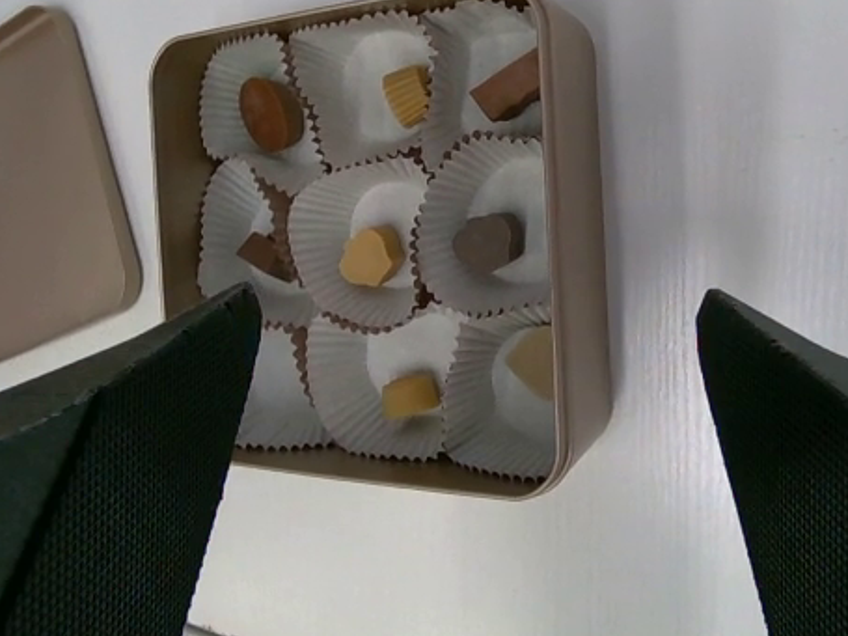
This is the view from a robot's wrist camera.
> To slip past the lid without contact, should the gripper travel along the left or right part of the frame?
right
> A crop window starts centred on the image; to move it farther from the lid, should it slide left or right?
right
